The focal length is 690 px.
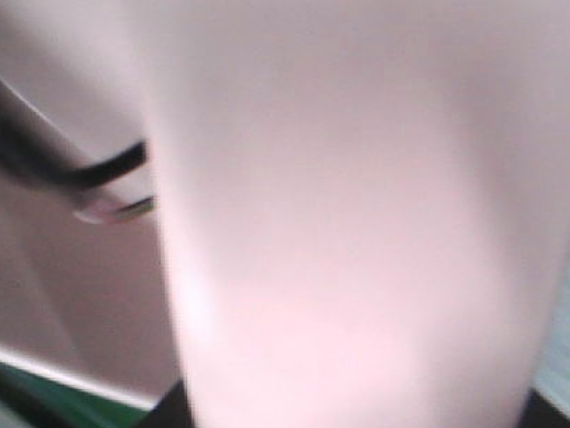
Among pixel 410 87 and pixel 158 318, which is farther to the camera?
pixel 158 318

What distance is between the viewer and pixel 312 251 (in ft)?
0.23

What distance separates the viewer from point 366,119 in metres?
0.06

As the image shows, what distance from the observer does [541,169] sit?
0.232 ft

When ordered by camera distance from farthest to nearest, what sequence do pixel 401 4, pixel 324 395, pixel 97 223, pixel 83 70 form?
pixel 97 223 > pixel 83 70 > pixel 324 395 > pixel 401 4

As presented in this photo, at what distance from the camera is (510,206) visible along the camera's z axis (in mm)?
69

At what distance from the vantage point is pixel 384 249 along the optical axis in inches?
2.75

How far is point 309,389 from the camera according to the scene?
0.298 feet

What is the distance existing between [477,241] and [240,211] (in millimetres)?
24

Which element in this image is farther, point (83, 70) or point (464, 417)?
point (83, 70)

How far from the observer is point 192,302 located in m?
0.08

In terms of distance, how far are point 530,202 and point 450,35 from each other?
0.02 meters

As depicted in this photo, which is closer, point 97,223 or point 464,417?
point 464,417

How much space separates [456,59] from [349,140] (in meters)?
0.01

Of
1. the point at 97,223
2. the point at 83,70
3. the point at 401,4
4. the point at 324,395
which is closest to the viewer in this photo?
the point at 401,4

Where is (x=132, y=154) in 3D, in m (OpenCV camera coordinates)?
(-0.039, -0.015, 0.180)

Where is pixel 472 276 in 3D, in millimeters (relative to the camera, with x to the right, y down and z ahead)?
(19, 6, 70)

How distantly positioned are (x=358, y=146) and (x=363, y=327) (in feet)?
0.17

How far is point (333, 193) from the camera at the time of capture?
68mm

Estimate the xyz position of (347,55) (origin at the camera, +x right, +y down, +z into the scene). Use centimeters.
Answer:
(0.6, -1.4, 6.2)

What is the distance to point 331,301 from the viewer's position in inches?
3.30

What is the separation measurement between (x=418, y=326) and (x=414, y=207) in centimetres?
1.4

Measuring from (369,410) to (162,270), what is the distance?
139mm
